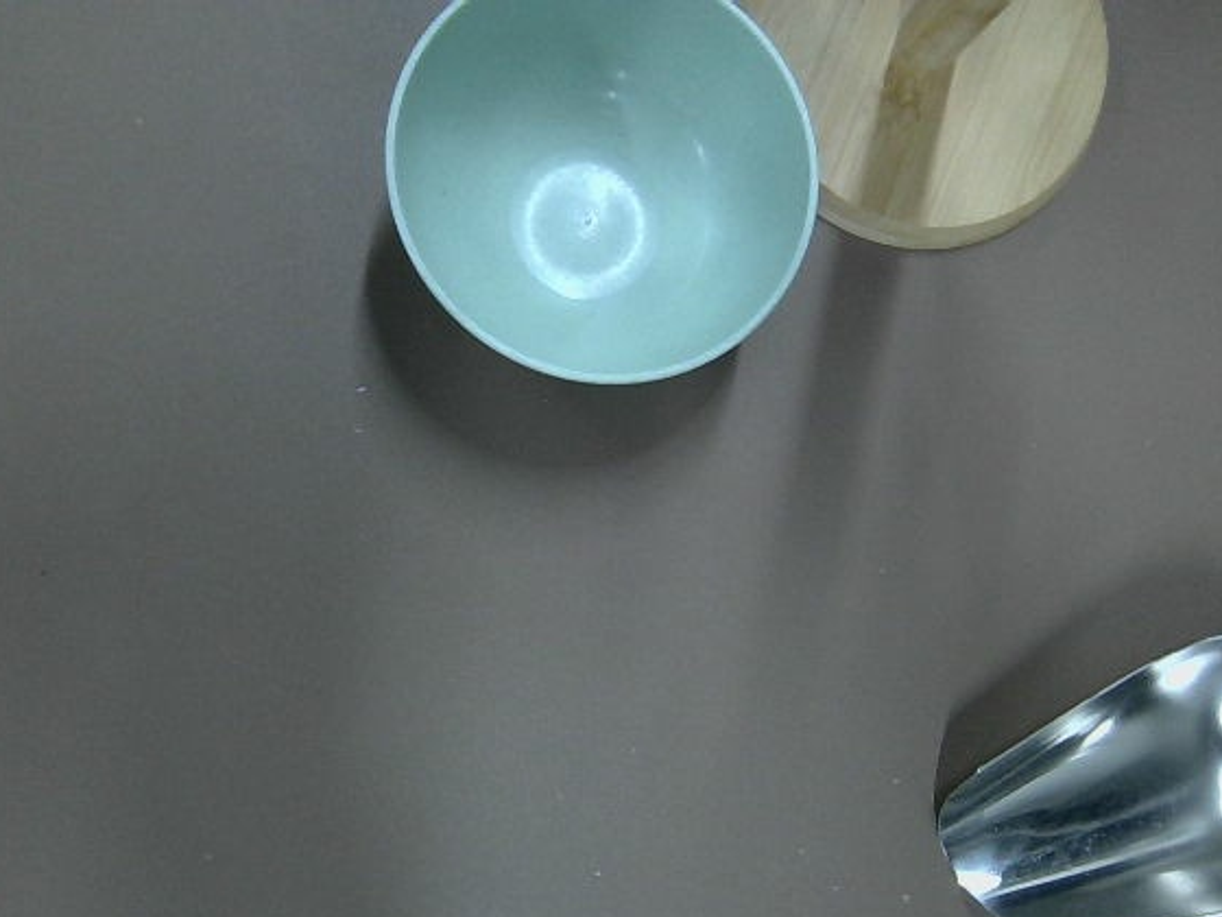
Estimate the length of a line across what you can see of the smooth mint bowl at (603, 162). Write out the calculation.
Actual size: about 13.4 cm
Opposite edges: (389, 192), (815, 192)
Size in the image = 815 - 389 = 426 px
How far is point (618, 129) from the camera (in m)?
0.36
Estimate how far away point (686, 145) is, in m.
0.36
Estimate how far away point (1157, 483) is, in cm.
39.4
